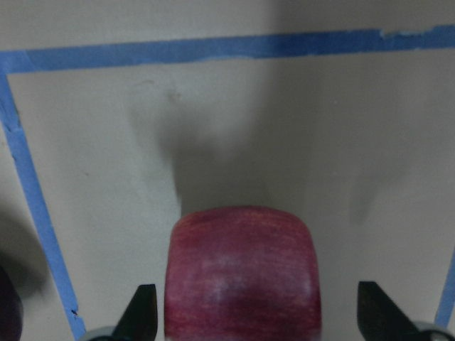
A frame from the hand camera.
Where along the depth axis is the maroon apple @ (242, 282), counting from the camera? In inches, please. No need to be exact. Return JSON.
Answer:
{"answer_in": 5}
